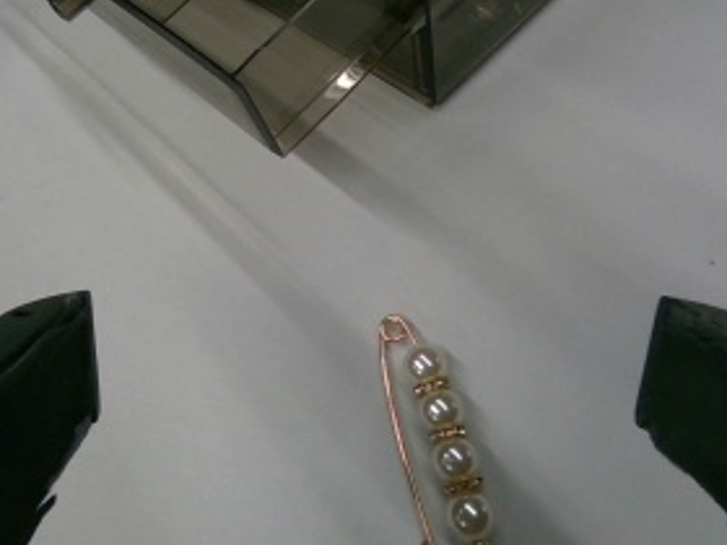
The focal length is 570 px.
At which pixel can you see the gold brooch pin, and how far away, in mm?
(455, 458), 147 mm

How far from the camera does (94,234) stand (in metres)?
0.200

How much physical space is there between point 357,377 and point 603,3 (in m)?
0.157

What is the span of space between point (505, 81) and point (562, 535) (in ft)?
0.461

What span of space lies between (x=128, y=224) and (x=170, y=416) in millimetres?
75

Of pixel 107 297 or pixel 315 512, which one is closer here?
pixel 315 512

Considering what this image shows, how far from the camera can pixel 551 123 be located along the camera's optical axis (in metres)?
0.187

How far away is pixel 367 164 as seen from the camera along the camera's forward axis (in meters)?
0.192

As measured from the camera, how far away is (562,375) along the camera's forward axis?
0.154 meters

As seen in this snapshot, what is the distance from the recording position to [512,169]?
0.183 metres

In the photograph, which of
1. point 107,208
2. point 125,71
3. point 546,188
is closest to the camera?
point 546,188

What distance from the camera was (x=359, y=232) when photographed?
182mm

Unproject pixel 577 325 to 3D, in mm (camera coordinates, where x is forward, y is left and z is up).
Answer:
(159, -57, -14)

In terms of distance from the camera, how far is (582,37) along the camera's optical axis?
200mm

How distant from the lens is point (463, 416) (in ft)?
0.502

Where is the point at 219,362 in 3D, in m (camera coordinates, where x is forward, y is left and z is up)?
(0.171, 0.045, -0.028)

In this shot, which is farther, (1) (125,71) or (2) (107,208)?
(1) (125,71)

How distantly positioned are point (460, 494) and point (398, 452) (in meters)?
0.019
